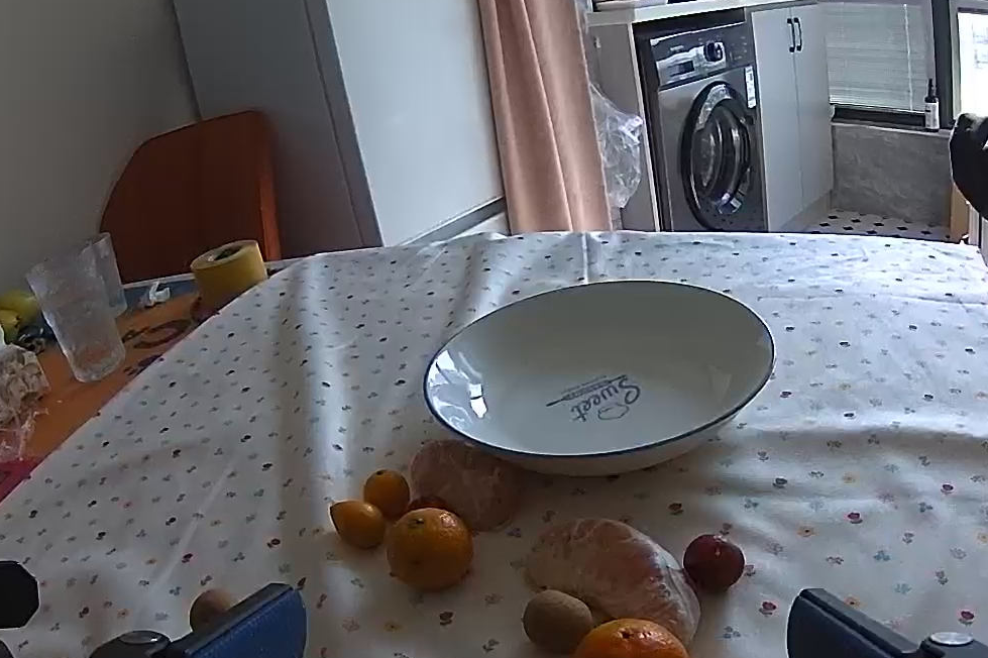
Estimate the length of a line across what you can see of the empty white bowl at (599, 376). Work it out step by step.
Real span ≈ 20.2 cm
Edge pixels: (427, 405), (774, 352)
Apparent span = √((774 - 427)² + (405 - 352)²) = 351 px
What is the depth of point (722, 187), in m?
2.108
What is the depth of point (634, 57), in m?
1.698
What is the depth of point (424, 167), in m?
1.330
